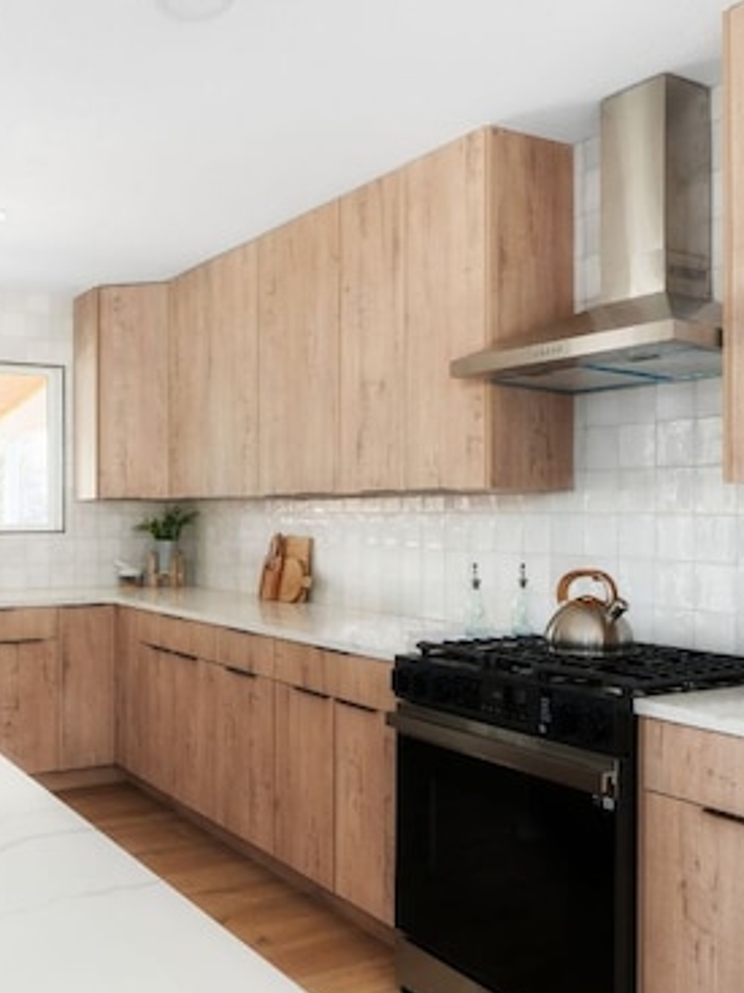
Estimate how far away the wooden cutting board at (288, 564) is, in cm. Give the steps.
Opposite edges: (284, 533), (284, 603)
Actual span ~ 30.4 cm
Span in pixels = 603 - 533 = 70 px
Focal length ~ 1020 px
Distance from the camera = focal length * actual span / span in pixels = 1020 * 30.4 / 70 = 443.0 cm
